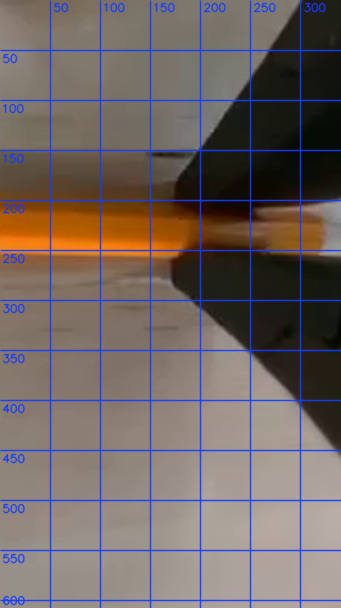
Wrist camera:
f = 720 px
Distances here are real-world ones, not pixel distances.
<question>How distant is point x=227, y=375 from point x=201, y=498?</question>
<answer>roughly 1.7 centimetres</answer>
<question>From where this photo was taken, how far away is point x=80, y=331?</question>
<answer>roughly 9.2 centimetres</answer>
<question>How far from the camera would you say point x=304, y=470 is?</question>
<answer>roughly 10.8 centimetres</answer>
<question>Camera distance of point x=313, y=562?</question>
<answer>roughly 10.8 centimetres</answer>
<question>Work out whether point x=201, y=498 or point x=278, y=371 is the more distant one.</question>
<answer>point x=201, y=498</answer>
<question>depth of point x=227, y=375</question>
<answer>roughly 10.2 centimetres</answer>
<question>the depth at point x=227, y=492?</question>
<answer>roughly 10.2 centimetres</answer>
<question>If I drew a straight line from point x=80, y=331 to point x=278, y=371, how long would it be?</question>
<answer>roughly 2.9 centimetres</answer>
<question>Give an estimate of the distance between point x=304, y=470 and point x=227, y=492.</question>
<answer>roughly 1.3 centimetres</answer>
